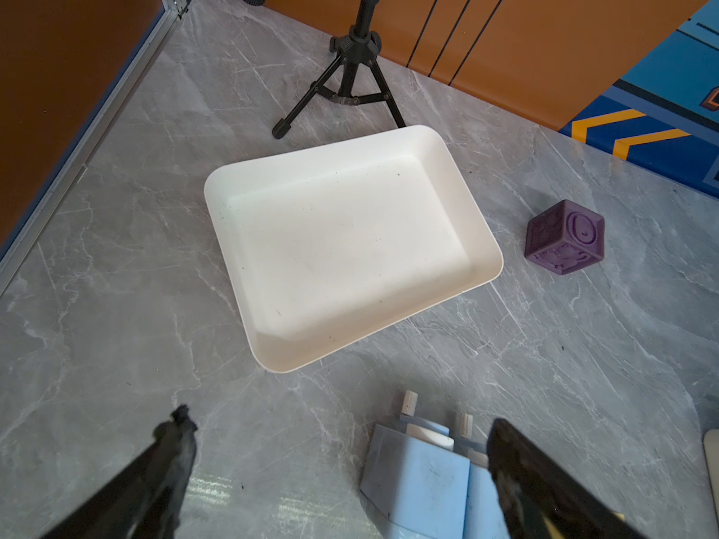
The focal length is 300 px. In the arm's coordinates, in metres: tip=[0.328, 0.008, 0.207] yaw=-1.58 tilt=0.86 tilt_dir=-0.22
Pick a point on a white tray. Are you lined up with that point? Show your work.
White tray: at (355, 234)
Spot straight below the gripper: (295, 406)
Gap right in the picture: about 0.056 m
Gap up in the picture: about 0.165 m
Picture right, in the arm's axes = (cos(yaw), sin(yaw)) = (cos(-1.58), sin(-1.58)) = (-0.009, -1.000)
Picture up, in the arm's axes = (-sin(yaw), cos(yaw)) = (1.000, -0.009)
Move = gap right * picture right + gap up * picture up = 0.056 * (-0.009, -1.000) + 0.165 * (1.000, -0.009) = (0.164, -0.057) m
Goal = tip + move = (0.328, 0.008) + (0.164, -0.057) = (0.492, -0.049) m
Length of the move = sqrt(0.164^2 + (-0.057)^2) = 0.174 m
Lined up (within 0.02 m)? 0.174 >= 0.02, so no
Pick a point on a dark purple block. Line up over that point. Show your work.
Dark purple block: at (565, 245)
Spot straight below the gripper: (295, 406)
Gap right in the picture: about 0.290 m
Gap up in the picture: about 0.154 m
Picture right, in the arm's axes = (cos(yaw), sin(yaw)) = (cos(-1.58), sin(-1.58)) = (-0.009, -1.000)
Picture up, in the arm's axes = (-sin(yaw), cos(yaw)) = (1.000, -0.009)
Move = gap right * picture right + gap up * picture up = 0.290 * (-0.009, -1.000) + 0.154 * (1.000, -0.009) = (0.151, -0.291) m
Goal = tip + move = (0.328, 0.008) + (0.151, -0.291) = (0.479, -0.283) m
Length of the move = sqrt(0.151^2 + (-0.291)^2) = 0.328 m
Lined up before the move (within 0.02 m)? 0.328 >= 0.02, so no
